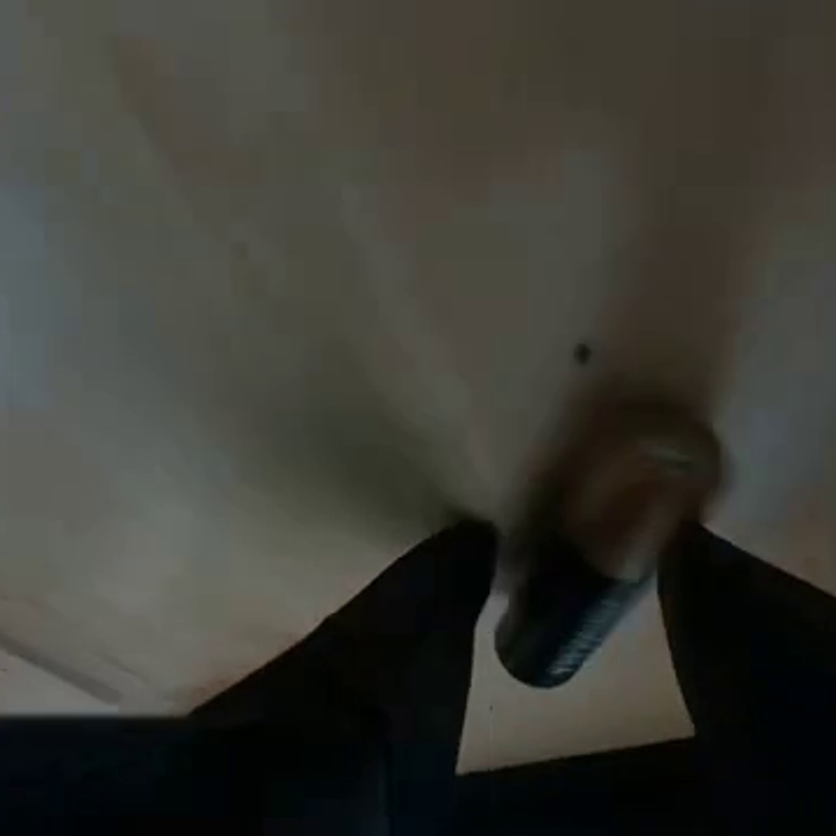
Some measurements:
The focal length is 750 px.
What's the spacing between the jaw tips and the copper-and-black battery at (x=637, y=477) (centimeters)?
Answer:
2.5 centimeters
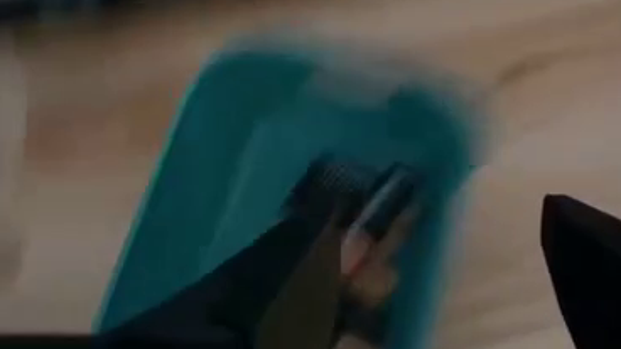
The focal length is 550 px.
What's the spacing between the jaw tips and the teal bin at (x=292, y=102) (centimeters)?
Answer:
13.3 centimeters
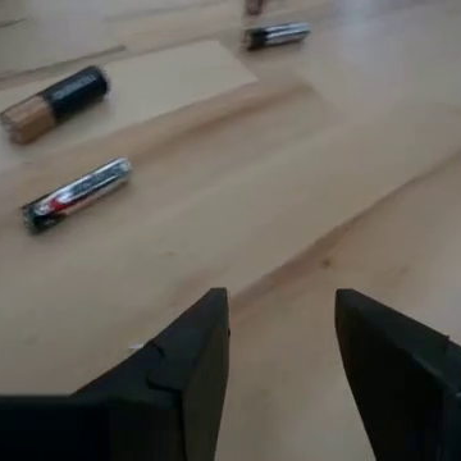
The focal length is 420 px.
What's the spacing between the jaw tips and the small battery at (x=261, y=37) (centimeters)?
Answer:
18.3 centimeters
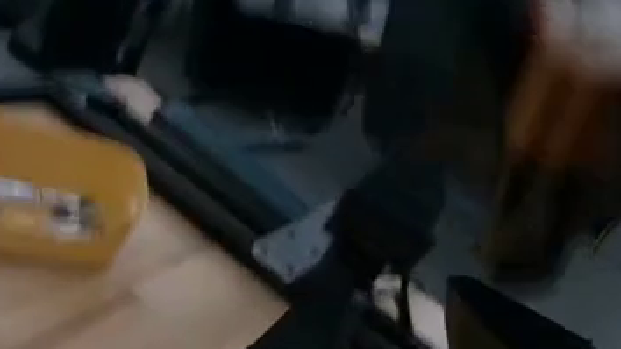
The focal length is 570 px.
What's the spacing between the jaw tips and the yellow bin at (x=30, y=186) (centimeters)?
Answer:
44.5 centimeters
